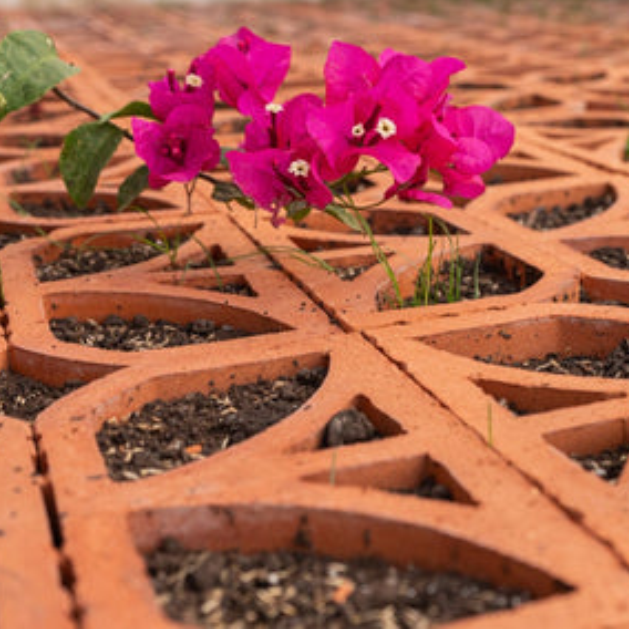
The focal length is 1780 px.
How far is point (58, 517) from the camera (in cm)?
44.7
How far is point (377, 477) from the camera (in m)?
0.474
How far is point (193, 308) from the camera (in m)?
0.604
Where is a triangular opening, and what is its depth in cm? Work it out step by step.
Position in the image: (399, 479)
Edge pixels: (308, 475), (475, 499)
Size in pixels = √((475 - 308)² + (499 - 475)²) = 169 px
True size ≈ 4.5 cm
Depth = focal length × true size / size in pixels = 1780 × 4.5 / 169 = 47.4 cm
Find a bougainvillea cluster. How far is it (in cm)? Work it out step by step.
Position in the image: (322, 127)
Edge pixels: (131, 122), (512, 140)
Size in pixels = √((512 - 131)² + (140 - 122)²) = 381 px
True size ≈ 12.4 cm
Depth = focal length × true size / size in pixels = 1780 × 12.4 / 381 = 57.9 cm
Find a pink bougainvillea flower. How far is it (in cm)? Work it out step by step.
Position in the image: (379, 107)
Edge pixels: (322, 147), (452, 58)
Size in pixels = √((452 - 322)² + (147 - 58)²) = 158 px
True size ≈ 5.0 cm
Depth = focal length × true size / size in pixels = 1780 × 5.0 / 158 = 56.3 cm
